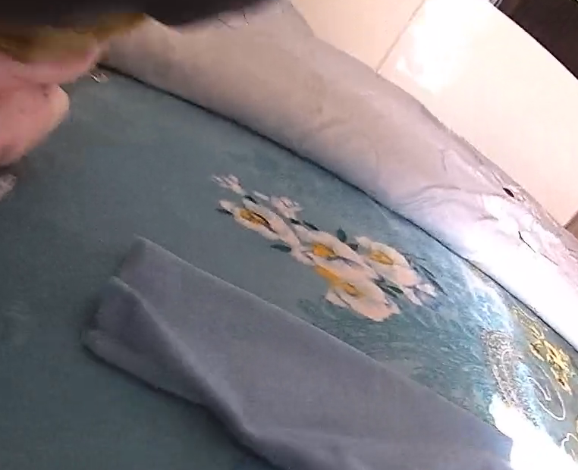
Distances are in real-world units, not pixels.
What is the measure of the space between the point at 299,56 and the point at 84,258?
2.341 feet

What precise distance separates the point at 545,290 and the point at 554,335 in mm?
77

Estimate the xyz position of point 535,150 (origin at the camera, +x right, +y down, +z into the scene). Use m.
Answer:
(1.006, -0.414, 1.723)

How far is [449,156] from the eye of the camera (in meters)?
0.805

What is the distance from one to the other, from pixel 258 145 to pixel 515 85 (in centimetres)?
153.8

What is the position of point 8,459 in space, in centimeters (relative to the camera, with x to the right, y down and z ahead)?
(-10.5, 7.9, 13.5)

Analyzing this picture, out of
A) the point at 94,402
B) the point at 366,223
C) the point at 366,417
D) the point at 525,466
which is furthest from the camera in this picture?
the point at 366,223

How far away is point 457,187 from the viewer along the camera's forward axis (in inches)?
24.02

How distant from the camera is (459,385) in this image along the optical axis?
0.347 meters

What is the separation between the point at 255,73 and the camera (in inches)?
21.63

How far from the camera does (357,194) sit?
21.59 inches

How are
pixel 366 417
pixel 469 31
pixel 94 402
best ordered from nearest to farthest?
pixel 94 402 → pixel 366 417 → pixel 469 31

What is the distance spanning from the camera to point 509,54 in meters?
1.575

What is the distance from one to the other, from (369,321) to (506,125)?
5.493 feet

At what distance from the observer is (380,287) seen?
399 mm

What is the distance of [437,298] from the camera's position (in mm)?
445

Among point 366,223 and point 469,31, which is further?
point 469,31

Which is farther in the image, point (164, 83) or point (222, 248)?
point (164, 83)

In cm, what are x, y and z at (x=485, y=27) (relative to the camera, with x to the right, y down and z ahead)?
(74.8, -83.5, 154.5)

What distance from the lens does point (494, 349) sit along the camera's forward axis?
435mm

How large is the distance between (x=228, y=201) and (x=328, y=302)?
0.393 feet

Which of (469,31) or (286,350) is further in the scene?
(469,31)

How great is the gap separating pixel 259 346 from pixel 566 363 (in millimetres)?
508
